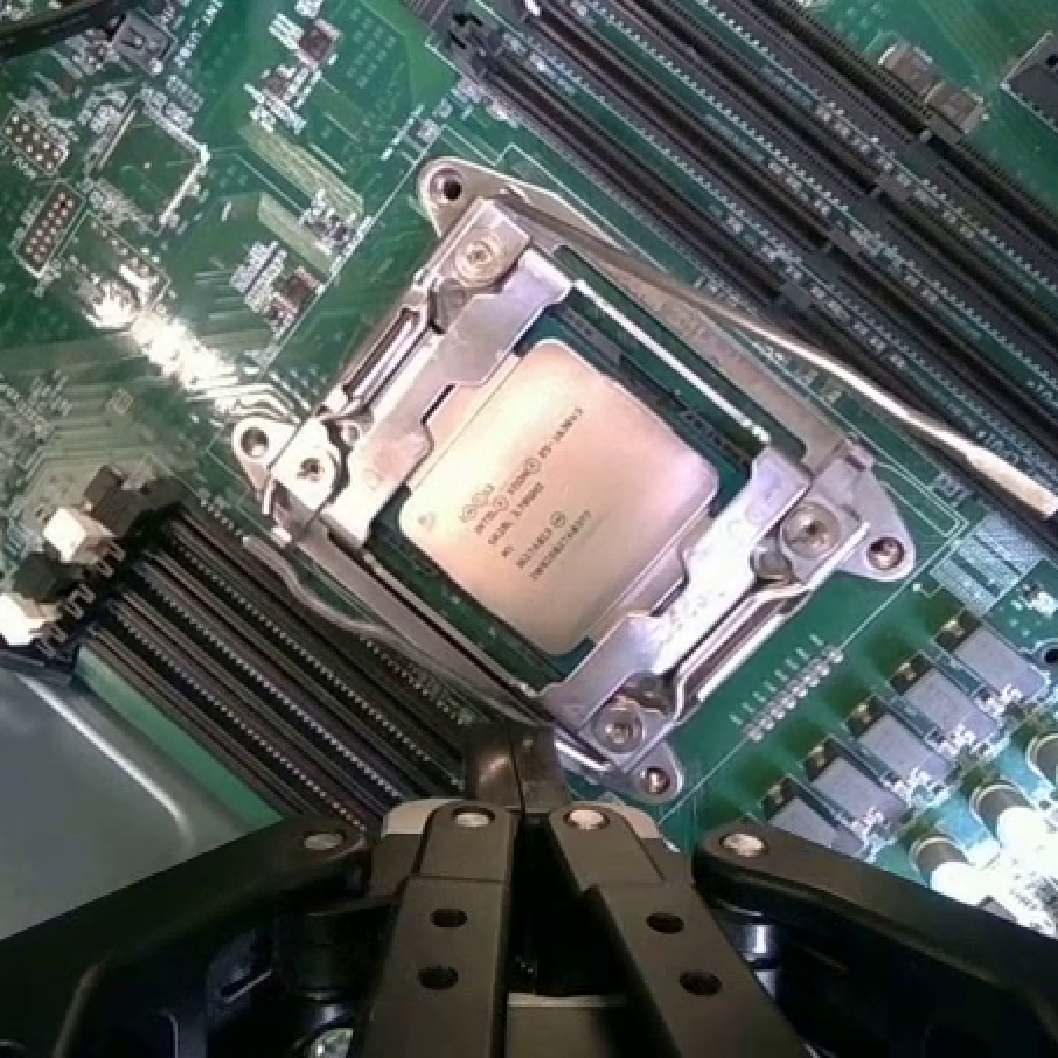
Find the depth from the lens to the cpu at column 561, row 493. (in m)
0.15 metres
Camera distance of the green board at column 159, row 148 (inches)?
6 inches
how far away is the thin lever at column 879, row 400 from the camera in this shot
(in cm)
14 centimetres
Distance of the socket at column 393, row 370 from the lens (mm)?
155 millimetres
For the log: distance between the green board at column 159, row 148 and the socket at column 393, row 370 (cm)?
6 centimetres
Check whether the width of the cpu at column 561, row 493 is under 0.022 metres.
No
